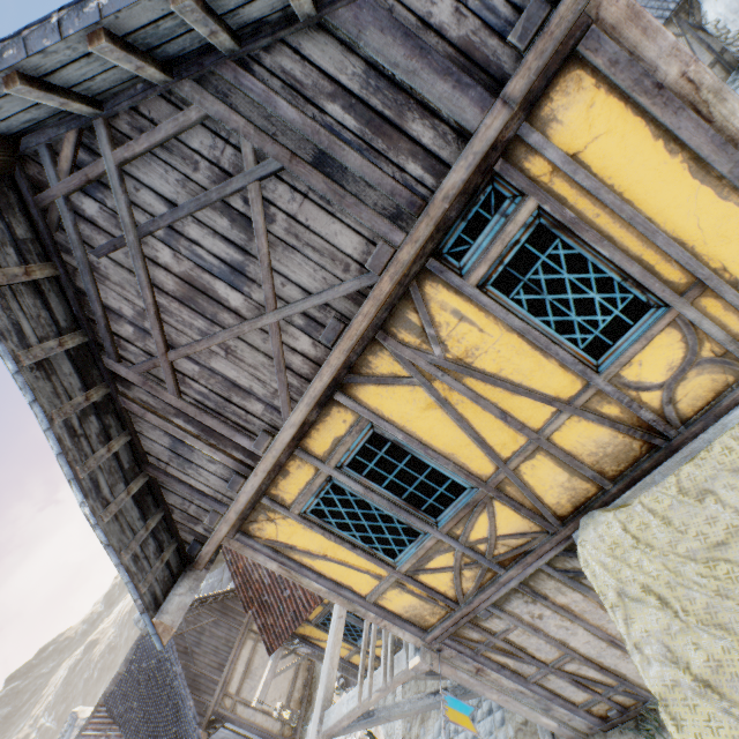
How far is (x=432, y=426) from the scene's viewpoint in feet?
11.5

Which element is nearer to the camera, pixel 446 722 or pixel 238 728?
pixel 446 722

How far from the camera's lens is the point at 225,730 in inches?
464

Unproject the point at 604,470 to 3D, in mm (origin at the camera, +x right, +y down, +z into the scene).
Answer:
(2234, 961, 3514)

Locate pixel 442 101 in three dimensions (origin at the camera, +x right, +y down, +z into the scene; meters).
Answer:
(0.45, -1.65, 2.28)

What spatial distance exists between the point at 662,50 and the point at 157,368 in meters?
4.33

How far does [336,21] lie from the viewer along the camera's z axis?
7.14 ft

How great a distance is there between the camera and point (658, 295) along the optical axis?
9.27ft

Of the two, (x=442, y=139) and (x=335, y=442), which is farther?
(x=335, y=442)

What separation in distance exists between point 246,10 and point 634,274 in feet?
10.00

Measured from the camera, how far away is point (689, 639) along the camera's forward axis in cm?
240

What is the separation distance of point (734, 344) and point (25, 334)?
5393mm

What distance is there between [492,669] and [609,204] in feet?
18.2

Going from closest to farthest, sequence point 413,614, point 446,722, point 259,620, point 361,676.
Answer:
1. point 413,614
2. point 361,676
3. point 446,722
4. point 259,620

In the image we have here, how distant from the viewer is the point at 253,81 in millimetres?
2334

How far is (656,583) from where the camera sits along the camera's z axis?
2.73m

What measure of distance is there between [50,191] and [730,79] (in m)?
16.7

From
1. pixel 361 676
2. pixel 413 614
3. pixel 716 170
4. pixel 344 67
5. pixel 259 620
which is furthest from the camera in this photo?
pixel 259 620

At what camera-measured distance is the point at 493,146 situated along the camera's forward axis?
2.55 meters

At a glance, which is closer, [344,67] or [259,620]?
[344,67]

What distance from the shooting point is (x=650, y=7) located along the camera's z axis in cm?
1040

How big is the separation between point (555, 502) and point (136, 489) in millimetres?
4131

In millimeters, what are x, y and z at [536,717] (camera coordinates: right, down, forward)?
(2342, 4888, 5188)
